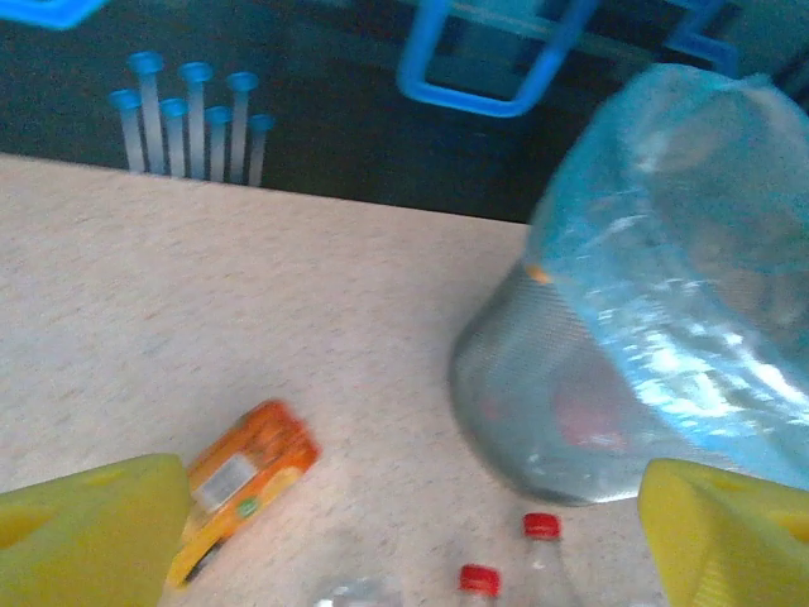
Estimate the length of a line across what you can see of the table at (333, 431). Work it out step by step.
True size: about 36.4 cm
Edge pixels: (333, 200), (333, 581)
Size in pixels = 581 - 200 = 381 px
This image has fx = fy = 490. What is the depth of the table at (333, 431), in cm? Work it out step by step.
Distance = focal length * true size / size in pixels = 490 * 36.4 / 381 = 46.8 cm
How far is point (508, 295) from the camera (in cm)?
36.5
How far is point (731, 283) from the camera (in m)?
0.414
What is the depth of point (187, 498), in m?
0.094
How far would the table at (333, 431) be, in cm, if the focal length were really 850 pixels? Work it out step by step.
Distance = focal length * true size / size in pixels = 850 * 36.4 / 381 = 81.2 cm
